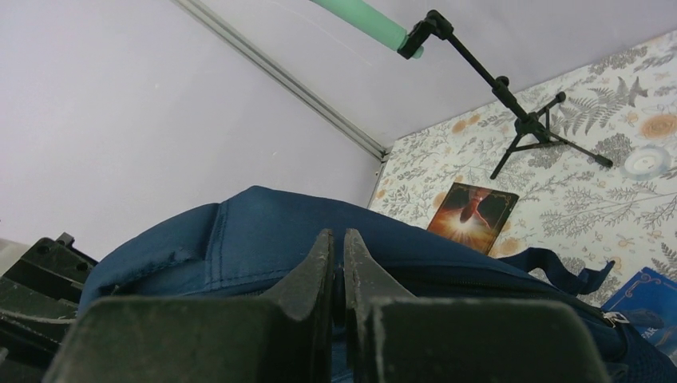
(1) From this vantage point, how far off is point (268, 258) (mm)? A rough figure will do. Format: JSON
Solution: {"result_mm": 151}
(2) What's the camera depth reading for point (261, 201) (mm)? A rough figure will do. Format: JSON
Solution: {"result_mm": 175}
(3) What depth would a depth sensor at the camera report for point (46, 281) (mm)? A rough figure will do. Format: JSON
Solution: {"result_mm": 264}
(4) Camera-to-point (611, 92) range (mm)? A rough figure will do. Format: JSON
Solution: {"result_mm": 542}
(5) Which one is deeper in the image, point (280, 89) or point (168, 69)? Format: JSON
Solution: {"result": "point (280, 89)"}
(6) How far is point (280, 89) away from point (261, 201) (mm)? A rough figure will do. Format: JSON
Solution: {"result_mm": 820}
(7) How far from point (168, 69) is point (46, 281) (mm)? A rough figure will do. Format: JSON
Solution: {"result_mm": 646}
